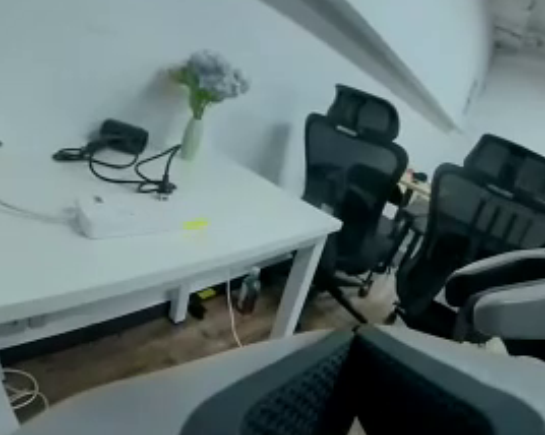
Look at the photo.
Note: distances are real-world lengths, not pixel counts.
Prompt: What's the spatial distance between the spot at 167,17 and the spot at 499,110?
Response: 5.28 m

Prompt: Looking at this photo, what's the depth of the spot at 72,133?
Response: 0.81 m

Prompt: I'd like to know the distance between the spot at 72,133 and the spot at 501,125.
Response: 5.50 m

Prompt: Estimate how far from the lens the spot at 194,275 is.
Response: 0.51 m

Prompt: What's the distance from my viewpoint to the spot at 499,110?
Response: 3.98 m

Prompt: Distance of the spot at 293,143 from the lens?
Response: 1.55 m

Prompt: Give me the depth of the spot at 204,322.
Response: 1.45 m

